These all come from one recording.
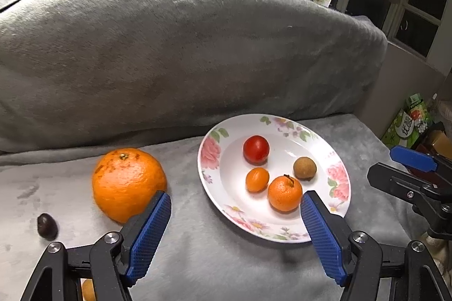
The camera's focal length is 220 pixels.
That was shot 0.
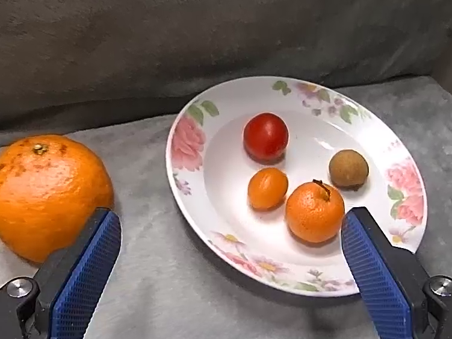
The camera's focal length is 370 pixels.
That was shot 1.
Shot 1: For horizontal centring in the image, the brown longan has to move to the left.
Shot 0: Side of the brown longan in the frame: right.
